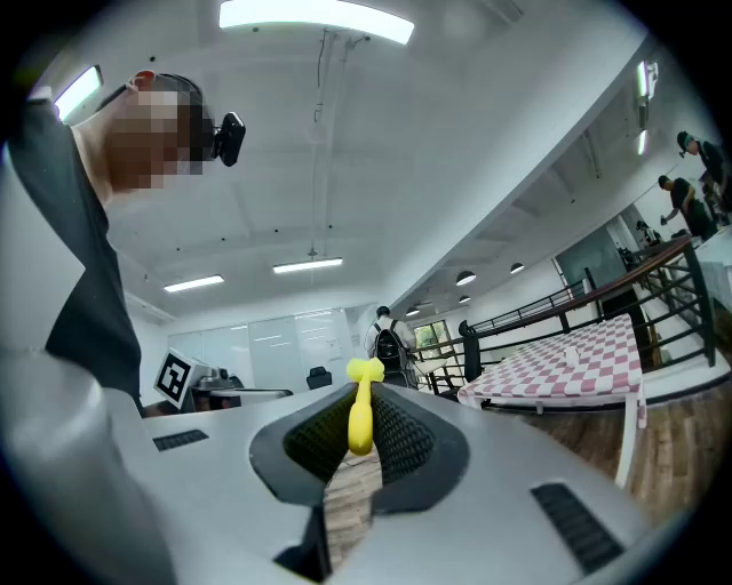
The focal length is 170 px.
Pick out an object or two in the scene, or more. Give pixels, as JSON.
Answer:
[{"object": "yellow brush", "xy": [360, 426]}]

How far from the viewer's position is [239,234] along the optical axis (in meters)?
2.726

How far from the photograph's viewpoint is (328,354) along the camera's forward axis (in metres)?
3.514

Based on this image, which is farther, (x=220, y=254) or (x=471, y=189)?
(x=220, y=254)

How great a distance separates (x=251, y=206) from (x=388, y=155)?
232.6 centimetres

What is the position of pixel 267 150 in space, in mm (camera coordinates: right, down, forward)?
(-1307, -1941, 1679)

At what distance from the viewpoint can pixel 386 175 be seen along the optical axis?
8.203 feet

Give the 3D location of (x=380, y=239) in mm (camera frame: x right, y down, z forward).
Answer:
(320, -1305, 3779)

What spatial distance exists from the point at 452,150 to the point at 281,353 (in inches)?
177.76

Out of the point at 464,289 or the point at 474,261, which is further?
the point at 464,289

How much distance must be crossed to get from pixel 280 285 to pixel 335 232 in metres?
1.776

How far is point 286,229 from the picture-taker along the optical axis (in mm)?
2990

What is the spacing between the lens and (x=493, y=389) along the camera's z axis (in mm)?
788

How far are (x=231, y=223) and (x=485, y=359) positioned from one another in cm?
993.0

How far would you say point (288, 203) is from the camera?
253.9 centimetres

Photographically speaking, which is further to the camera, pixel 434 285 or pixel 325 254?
pixel 434 285

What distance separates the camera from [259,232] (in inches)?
112.20

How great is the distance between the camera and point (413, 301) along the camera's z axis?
6.760 metres
